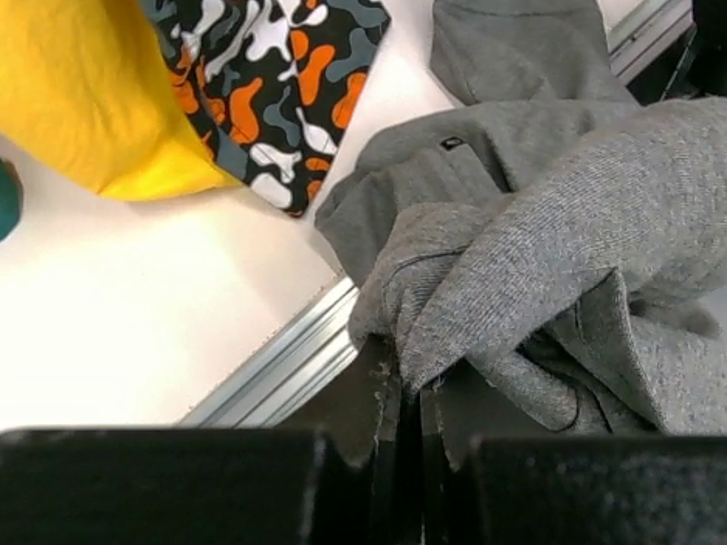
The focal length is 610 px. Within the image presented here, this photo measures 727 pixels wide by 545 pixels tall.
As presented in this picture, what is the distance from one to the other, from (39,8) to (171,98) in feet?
0.37

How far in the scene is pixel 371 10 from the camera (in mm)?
460

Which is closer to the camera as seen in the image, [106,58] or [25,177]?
[106,58]

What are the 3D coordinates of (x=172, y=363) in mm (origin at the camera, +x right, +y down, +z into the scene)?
(-131, 62, 435)

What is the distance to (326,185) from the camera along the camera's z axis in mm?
447

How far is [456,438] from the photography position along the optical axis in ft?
0.24

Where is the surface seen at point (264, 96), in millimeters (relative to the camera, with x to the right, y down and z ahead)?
(-68, -122, 423)

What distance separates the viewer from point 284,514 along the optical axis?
33 millimetres

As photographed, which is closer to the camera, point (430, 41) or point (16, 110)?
point (16, 110)

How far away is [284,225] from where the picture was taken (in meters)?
0.45

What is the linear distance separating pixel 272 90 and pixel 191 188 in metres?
0.09

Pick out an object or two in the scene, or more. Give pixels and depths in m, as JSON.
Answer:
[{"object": "metal rail", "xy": [267, 367], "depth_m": 0.421}]

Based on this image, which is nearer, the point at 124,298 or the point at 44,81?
the point at 44,81

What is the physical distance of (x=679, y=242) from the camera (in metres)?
0.14

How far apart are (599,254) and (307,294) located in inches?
12.75

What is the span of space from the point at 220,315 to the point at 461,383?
36.0 cm

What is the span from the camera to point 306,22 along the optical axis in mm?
456

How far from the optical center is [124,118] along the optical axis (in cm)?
37.9
